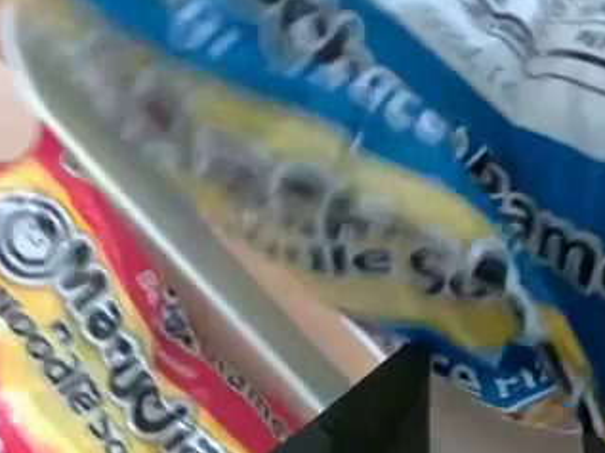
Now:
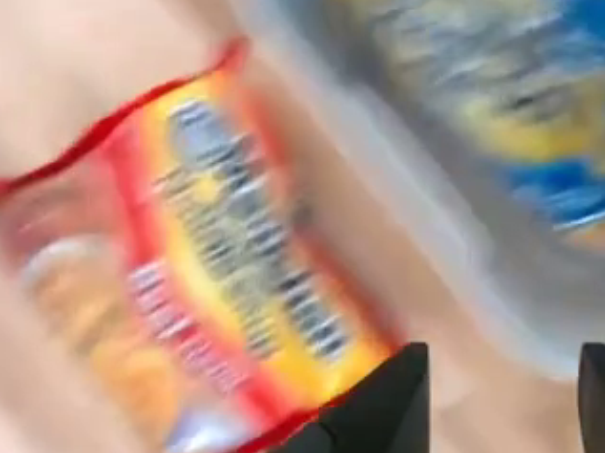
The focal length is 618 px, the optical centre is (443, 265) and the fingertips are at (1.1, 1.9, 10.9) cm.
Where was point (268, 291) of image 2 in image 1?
[140, 430]
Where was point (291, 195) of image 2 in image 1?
[154, 312]
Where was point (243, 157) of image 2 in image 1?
[86, 263]
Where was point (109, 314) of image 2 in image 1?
out of view
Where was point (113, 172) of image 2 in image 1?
out of view
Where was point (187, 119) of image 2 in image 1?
[8, 214]
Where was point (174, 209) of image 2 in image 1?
[7, 330]
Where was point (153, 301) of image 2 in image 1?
out of view
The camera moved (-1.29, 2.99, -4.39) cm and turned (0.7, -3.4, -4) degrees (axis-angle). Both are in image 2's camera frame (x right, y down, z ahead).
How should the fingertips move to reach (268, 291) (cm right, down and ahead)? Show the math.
Same point in image 1: (140, 430)
Lens distortion: small
Without the rotation = (140, 430) rotated by (-0.7, 3.4, 4) degrees = (173, 414)
Shift in y = 414 − 291 = 123 px
Pixels from centre = 414 − 265 = 149 px
Depth = (focal length × move down − pixels from centre × move ahead) / shift = (618 × 2.99 − 149 × (-4.39)) / 123 = (1847.82 − (-654.11)) / 123 = 2501.93 / 123 = 20.3 cm
Right of the camera = (x − centre x) × depth / focal length = (268 − 443) × 20.3 / 618 = -5.7 cm
Down from the camera = (y − centre y) × depth / focal length = (291 − 265) × 20.3 / 618 = 0.9 cm
Offset = (right, down, depth) − fingertips = (-5.7, 0.9, 20.3) − (1.1, 1.9, 10.9) = (-6.8, -1.0, 9.4) cm
Between the fingers? no
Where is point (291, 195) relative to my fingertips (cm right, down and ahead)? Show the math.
Same point in image 1: (154, 312)
Lens distortion: small
Without the rotation = (154, 312) rotated by (-0.7, 3.4, 4) degrees = (195, 300)
Shift in y = 300 − 195 = 105 px
Pixels from centre = 300 − 265 = 35 px
Depth = (focal length × move down − pixels from centre × move ahead) / shift = (618 × 2.99 − 35 × (-4.39)) / 105 = (1847.82 − (-153.65)) / 105 = 2001.47 / 105 = 19.1 cm
Right of the camera = (x − centre x) × depth / focal length = (291 − 443) × 19.1 / 618 = -4.7 cm
Down from the camera = (y − centre y) × depth / focal length = (195 − 265) × 19.1 / 618 = -2.2 cm
Offset = (right, down, depth) − fingertips = (-4.7, -2.2, 19.1) − (1.1, 1.9, 10.9) = (-5.8, -4.1, 8.2) cm
Between the fingers? no
